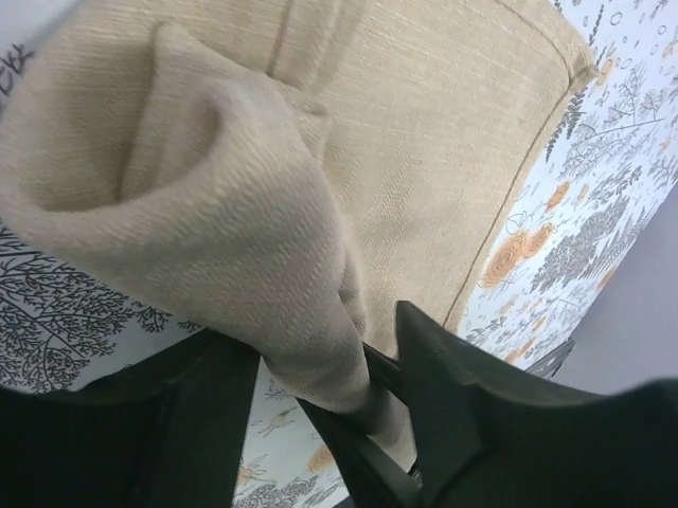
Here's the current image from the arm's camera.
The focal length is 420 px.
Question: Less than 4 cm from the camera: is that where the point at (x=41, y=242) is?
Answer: no

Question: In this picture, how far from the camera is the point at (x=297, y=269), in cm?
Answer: 9.8 cm or so.

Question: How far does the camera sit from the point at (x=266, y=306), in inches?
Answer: It's roughly 4.0 in from the lens.

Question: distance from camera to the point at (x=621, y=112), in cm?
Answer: Close to 26.5 cm.

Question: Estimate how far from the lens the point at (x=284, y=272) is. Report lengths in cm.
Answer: Somewhere near 9.6 cm.

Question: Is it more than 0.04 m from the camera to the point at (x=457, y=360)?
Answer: yes

